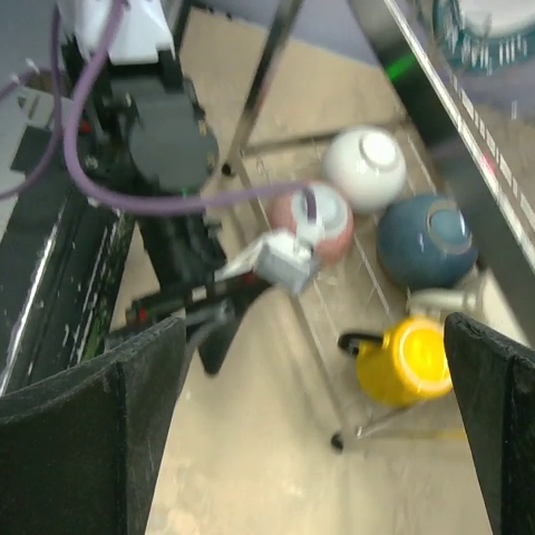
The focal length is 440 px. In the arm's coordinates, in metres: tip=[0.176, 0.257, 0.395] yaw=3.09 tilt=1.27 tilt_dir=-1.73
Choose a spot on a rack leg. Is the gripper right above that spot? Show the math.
Rack leg: pixel (282, 32)
Where the gripper would land: (200, 401)
Gap right in the image ≈ 0.020 m
Gap up in the image ≈ 0.293 m
Image right, in the arm's axes = (cos(yaw), sin(yaw)) = (cos(3.09), sin(3.09)) = (-0.999, 0.052)
Image up, in the arm's axes = (-sin(yaw), cos(yaw)) = (-0.052, -0.999)
Move = gap right · image right + gap up · image up = 0.020 · (-0.999, 0.052) + 0.293 · (-0.052, -0.999) = (-0.035, -0.292) m
Goal = tip + move = (0.176, 0.257) + (-0.035, -0.292) = (0.141, -0.035) m
Length of the move = √((-0.035)² + (-0.292)²) = 0.294 m
Lined up (within 0.02 m)? 0.294 ≥ 0.02, so no
